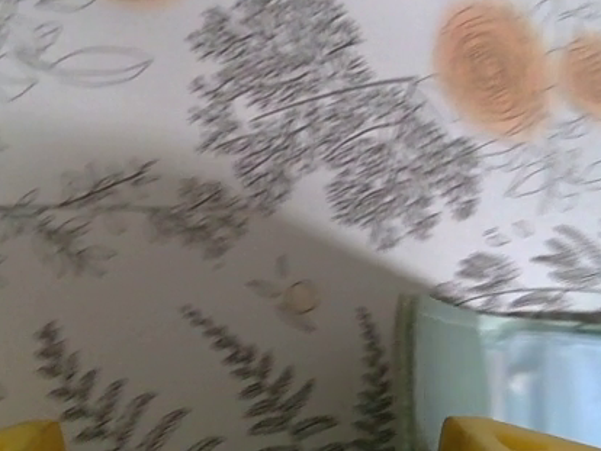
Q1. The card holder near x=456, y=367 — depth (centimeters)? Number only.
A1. 13.7

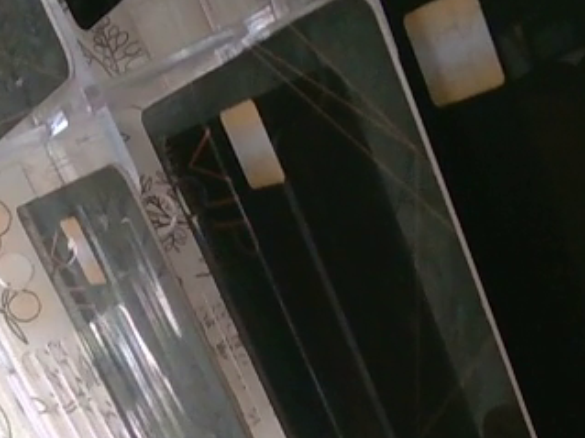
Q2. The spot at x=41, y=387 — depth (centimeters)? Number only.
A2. 15.0

